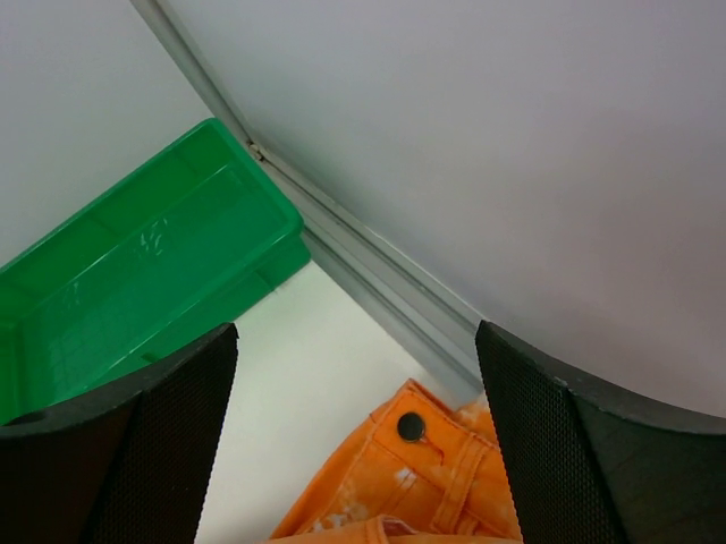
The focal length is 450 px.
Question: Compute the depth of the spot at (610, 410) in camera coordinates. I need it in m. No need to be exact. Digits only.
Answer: 0.08

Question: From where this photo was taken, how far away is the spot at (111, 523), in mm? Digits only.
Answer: 76

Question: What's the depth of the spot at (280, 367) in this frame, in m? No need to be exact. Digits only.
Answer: 0.38

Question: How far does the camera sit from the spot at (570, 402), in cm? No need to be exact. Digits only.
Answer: 9

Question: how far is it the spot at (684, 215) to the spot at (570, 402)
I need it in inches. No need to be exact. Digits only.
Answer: 4

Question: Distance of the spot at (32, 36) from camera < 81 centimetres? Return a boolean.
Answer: true

